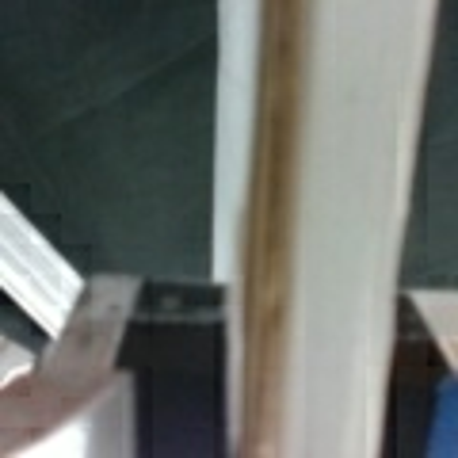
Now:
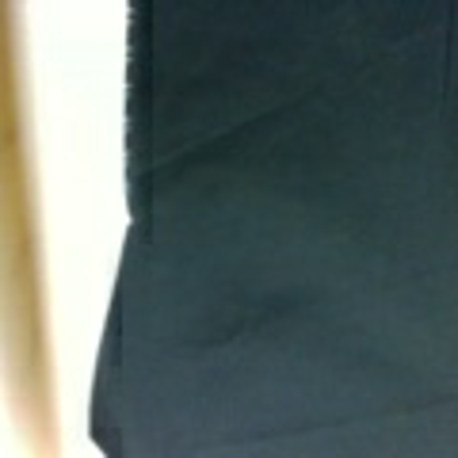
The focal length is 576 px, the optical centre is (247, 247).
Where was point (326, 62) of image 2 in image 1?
out of view
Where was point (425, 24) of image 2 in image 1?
out of view
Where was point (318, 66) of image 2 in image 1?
out of view
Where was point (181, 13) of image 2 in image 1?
out of view
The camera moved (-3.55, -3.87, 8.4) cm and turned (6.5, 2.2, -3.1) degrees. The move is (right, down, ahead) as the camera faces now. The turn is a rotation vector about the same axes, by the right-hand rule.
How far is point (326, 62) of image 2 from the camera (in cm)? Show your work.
In image 1: out of view, so can't triangulate
Depth ≈ 44.5 cm
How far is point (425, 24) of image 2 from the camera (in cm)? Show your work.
In image 1: out of view, so can't triangulate
Depth ≈ 41.8 cm
